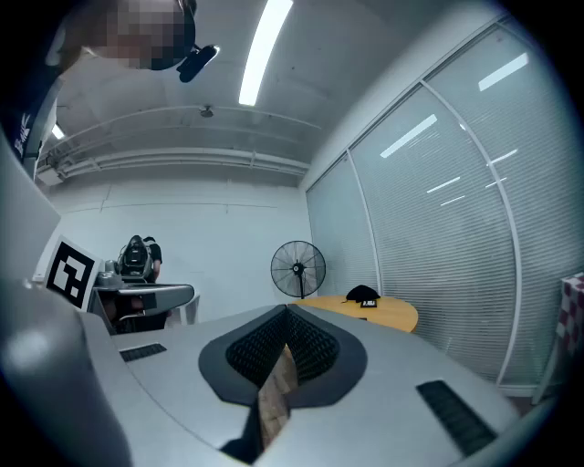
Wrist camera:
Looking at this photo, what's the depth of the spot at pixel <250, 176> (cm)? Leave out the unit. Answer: 233
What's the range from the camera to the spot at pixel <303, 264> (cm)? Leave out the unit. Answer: 184
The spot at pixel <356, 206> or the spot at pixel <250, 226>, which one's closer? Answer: spot at pixel <356, 206>
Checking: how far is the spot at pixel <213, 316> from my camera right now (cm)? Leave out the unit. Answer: 155
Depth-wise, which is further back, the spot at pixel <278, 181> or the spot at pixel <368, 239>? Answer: spot at pixel <278, 181>
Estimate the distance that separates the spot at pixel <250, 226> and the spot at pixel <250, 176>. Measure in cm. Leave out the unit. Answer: 97
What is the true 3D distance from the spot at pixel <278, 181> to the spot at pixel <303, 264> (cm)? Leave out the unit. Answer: 163
